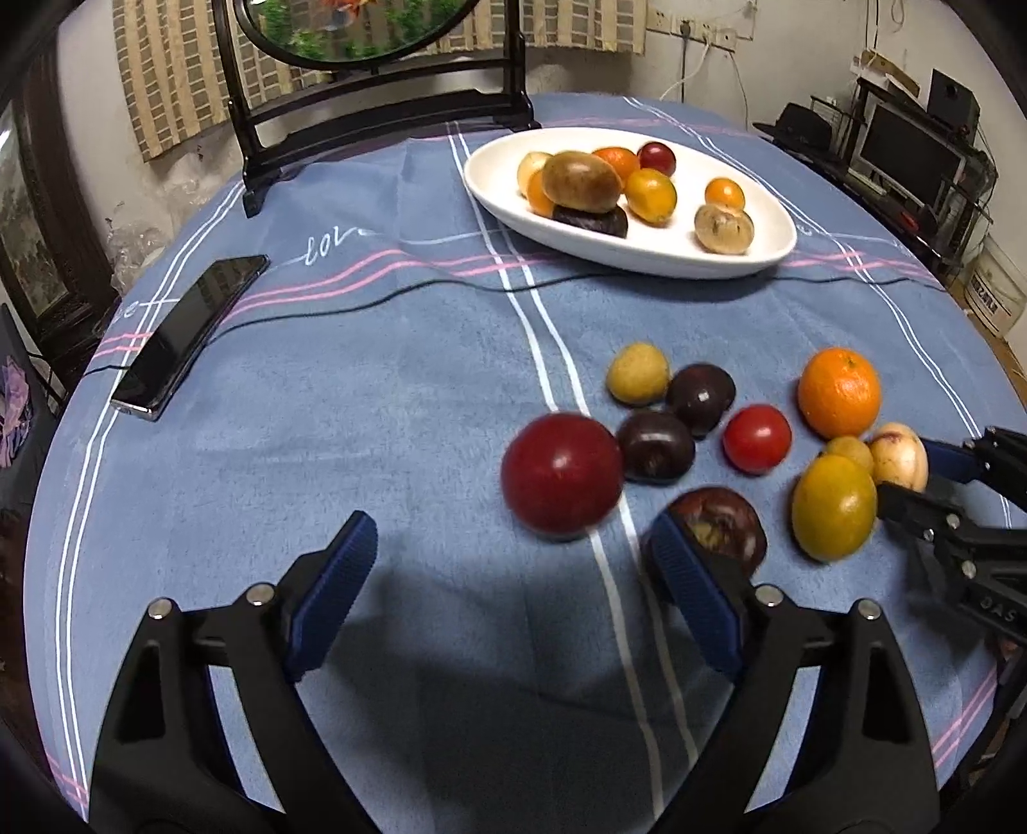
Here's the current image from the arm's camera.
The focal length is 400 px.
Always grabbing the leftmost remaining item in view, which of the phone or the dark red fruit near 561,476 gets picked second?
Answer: The dark red fruit
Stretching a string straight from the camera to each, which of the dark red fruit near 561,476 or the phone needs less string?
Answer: The dark red fruit
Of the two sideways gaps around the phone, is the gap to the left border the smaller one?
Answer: Yes
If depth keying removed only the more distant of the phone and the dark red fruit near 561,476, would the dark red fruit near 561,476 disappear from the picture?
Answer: No
